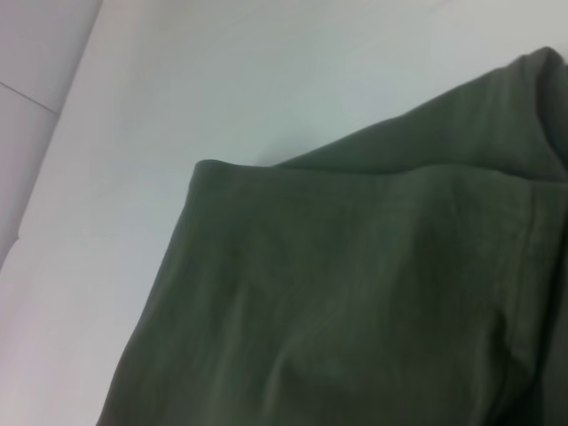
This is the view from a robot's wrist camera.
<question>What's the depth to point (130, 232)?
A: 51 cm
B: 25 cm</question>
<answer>A</answer>
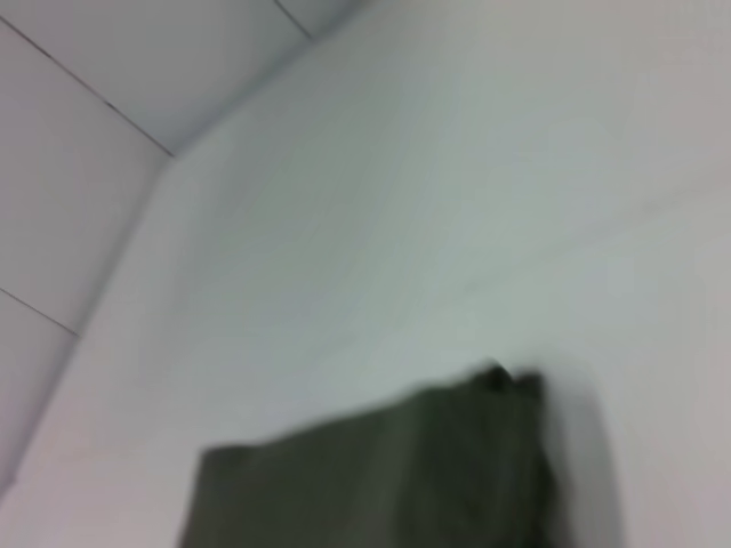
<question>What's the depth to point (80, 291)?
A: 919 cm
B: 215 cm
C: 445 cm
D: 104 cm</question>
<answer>D</answer>
